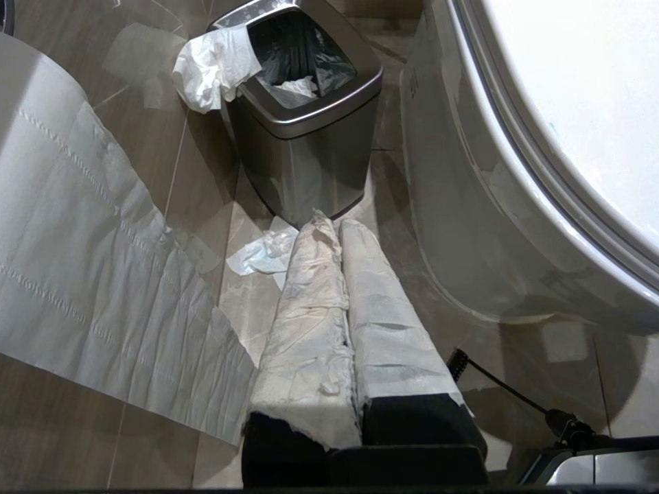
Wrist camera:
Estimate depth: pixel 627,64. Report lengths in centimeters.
35 centimeters
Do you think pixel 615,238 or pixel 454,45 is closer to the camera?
pixel 615,238
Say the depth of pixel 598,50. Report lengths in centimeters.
36 centimeters
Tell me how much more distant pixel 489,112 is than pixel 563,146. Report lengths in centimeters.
5 centimeters
